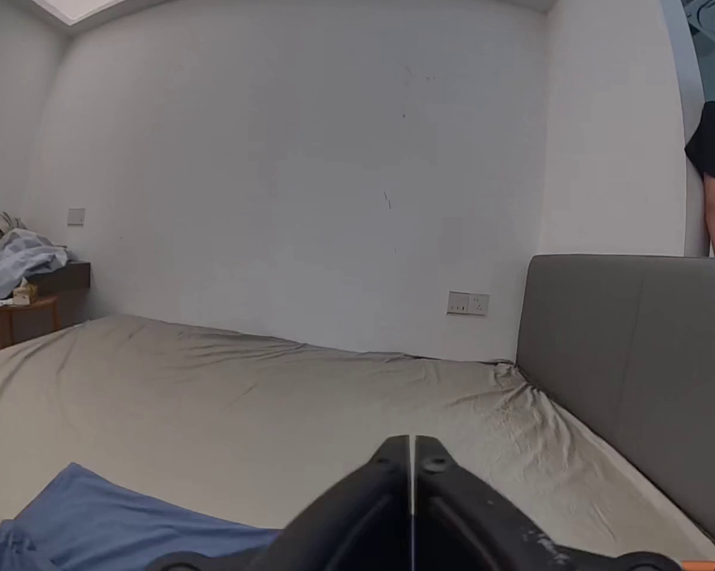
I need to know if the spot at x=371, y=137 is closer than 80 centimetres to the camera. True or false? false
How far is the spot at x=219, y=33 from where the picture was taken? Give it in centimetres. 138.6 centimetres
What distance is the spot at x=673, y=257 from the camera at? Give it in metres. 0.493 metres
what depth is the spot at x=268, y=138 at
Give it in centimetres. 140.2 centimetres
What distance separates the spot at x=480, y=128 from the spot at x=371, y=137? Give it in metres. 0.484 metres
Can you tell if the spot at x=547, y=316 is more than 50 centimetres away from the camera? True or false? true
